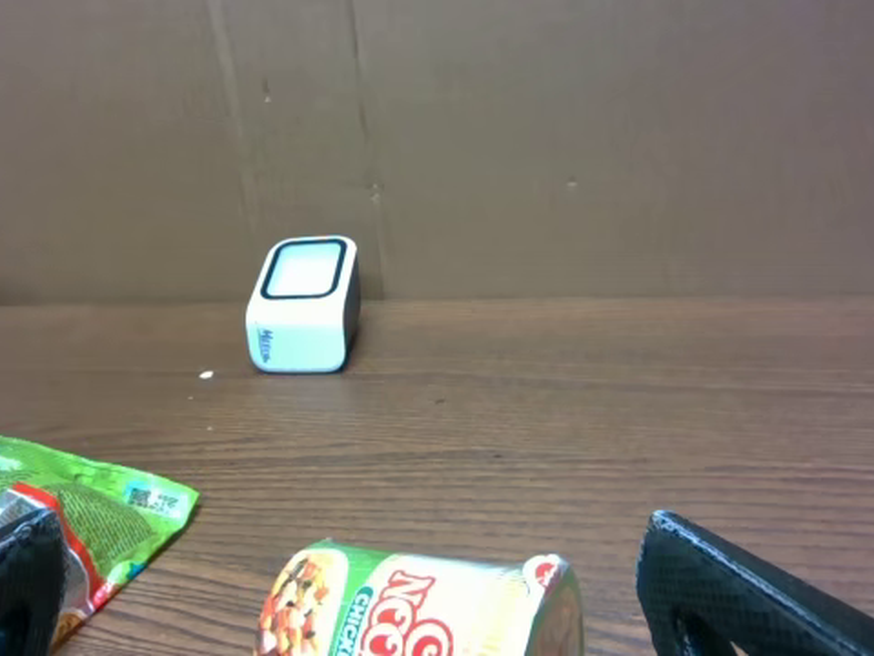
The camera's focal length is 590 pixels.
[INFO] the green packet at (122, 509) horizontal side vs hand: Left.
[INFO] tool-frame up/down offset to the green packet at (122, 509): 0.177 m down.
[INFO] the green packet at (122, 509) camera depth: 0.355 m.
